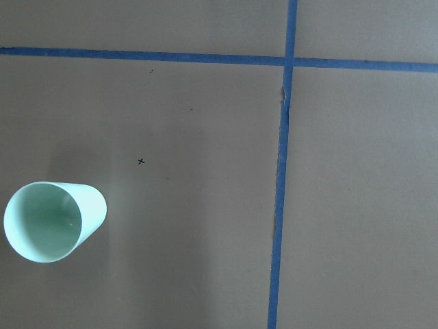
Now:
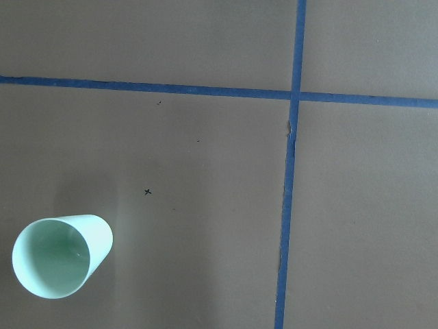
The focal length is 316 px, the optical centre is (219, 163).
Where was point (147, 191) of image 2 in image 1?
[140, 161]
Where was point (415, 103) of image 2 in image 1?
[410, 67]
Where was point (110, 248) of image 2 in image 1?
[104, 218]
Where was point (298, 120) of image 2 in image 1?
[292, 86]
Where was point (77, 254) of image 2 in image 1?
[70, 224]
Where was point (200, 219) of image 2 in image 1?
[194, 188]
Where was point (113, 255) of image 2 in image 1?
[107, 226]
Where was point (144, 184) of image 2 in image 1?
[137, 153]
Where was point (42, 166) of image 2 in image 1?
[34, 137]
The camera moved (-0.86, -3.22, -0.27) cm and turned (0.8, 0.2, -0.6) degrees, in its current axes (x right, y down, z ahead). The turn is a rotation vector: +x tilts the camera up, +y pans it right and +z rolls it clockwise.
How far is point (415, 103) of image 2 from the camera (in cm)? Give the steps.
Same point in image 1: (410, 67)
Lens distortion: small
Corrected for the turn = (410, 67) rotated by (-0.8, -0.2, 0.6) degrees = (409, 74)
Parallax in y = 74 − 103 = -29 px
Pixels from centre = 74 − 163 = -89 px
Depth = (focal length × move down − pixels from centre × move ahead) ÷ parallax = (316 × (-3.22) − (-89) × (-0.27)) ÷ (-29) = (-1017.52 − 24.03) ÷ (-29) = -1041.55 ÷ (-29) = 35.9 cm
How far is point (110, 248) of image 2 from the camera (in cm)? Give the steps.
Same point in image 1: (104, 218)
Lens distortion: small
Corrected for the turn = (104, 218) rotated by (-0.8, -0.2, 0.6) degrees = (102, 221)
Parallax in y = 221 − 248 = -27 px
Pixels from centre = 221 − 163 = 58 px
Depth = (focal length × move down − pixels from centre × move ahead) ÷ parallax = (316 × (-3.22) − 58 × (-0.27)) ÷ (-27) = (-1017.52 − (-15.66)) ÷ (-27) = -1001.86 ÷ (-27) = 37.1 cm
